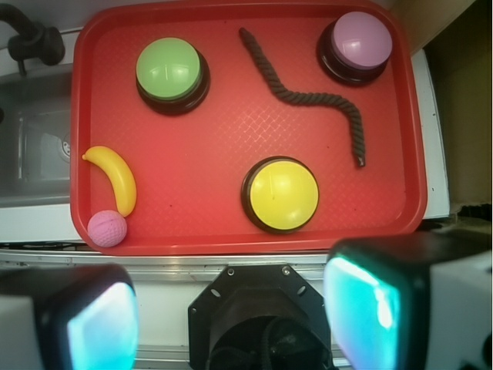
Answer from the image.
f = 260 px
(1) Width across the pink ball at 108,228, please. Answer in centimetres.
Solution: Roughly 4.2 centimetres.
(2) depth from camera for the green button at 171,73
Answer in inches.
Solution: Roughly 10.8 inches.
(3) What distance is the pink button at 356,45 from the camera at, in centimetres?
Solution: Roughly 27.5 centimetres.
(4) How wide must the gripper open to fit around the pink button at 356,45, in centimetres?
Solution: Roughly 7.0 centimetres.
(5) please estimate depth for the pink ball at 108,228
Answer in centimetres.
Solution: Roughly 27.1 centimetres.
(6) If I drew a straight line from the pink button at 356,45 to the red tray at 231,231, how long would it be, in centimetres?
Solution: Roughly 25.5 centimetres.
